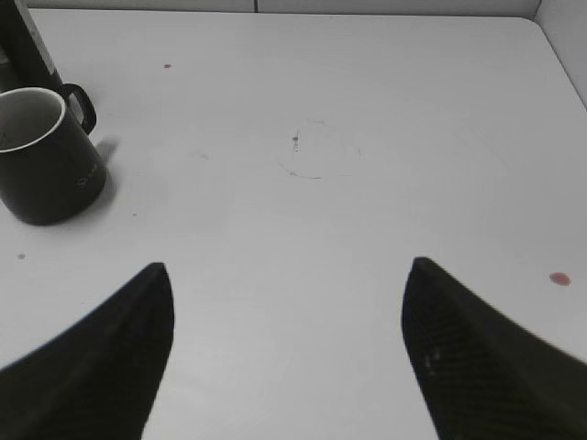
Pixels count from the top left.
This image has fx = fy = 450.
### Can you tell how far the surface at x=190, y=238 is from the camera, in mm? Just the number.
394

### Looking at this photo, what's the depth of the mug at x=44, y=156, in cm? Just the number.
34.9

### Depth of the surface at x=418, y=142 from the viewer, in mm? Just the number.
465

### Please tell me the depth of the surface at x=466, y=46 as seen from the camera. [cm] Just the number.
57.2

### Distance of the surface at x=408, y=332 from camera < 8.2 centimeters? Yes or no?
No

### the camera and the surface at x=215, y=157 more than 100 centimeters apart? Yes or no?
No

